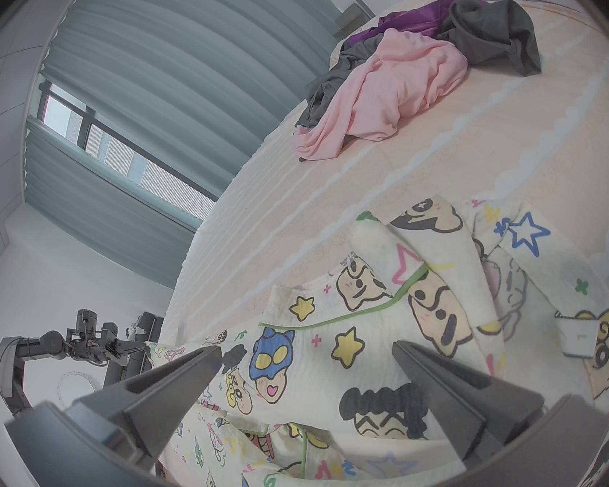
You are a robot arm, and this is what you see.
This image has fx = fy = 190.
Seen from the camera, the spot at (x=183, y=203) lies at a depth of 64.9 inches.
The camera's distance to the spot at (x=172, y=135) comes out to 47.7 inches.
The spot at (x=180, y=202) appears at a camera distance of 64.4 inches.
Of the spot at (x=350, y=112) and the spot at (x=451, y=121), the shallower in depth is the spot at (x=451, y=121).
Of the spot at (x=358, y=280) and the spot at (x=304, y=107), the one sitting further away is the spot at (x=304, y=107).
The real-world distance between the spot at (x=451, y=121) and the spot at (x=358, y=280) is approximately 7.2 inches.
